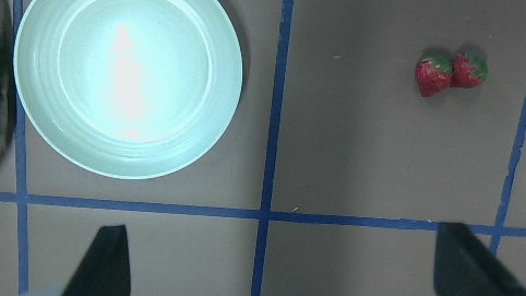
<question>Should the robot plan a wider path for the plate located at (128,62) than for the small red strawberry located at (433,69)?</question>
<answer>yes</answer>
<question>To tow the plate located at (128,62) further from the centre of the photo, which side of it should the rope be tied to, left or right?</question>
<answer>left</answer>
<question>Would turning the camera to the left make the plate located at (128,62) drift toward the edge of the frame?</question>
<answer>no</answer>
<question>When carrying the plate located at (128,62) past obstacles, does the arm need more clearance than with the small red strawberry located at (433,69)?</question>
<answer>yes</answer>
